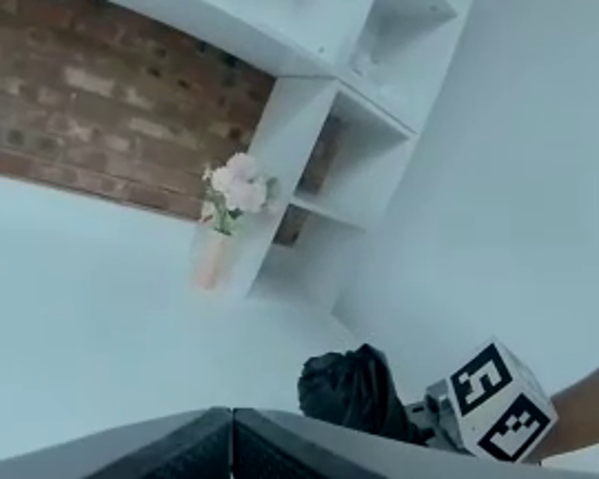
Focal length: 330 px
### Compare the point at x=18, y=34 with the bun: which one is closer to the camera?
No bun visible

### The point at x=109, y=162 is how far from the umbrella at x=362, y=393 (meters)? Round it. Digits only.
0.74

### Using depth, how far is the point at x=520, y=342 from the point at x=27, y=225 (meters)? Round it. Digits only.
1.19

